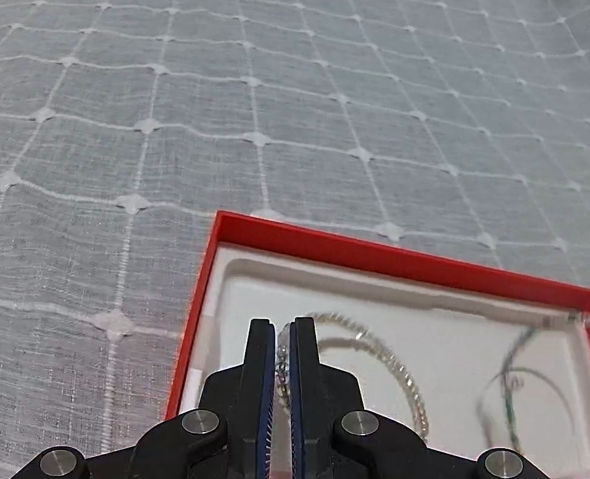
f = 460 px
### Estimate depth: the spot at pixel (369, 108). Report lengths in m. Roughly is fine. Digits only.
0.36

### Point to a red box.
(387, 258)

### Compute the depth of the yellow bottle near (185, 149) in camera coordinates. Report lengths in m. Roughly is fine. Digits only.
yellow bottle not found

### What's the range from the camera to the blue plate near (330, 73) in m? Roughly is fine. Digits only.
not in this picture

